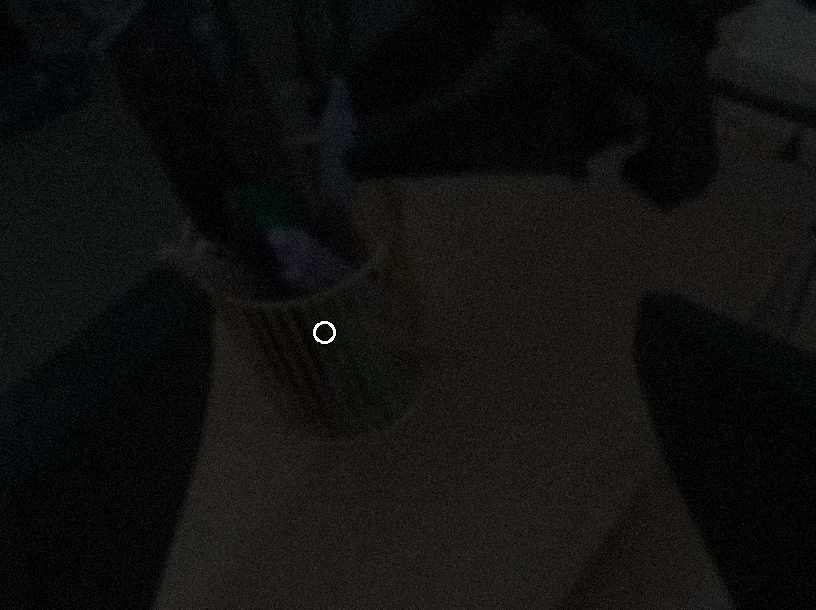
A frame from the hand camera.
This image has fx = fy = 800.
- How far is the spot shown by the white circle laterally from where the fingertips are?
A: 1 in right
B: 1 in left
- B
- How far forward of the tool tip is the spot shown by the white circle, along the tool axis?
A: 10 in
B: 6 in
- B
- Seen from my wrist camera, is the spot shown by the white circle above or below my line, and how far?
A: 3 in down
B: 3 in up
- A
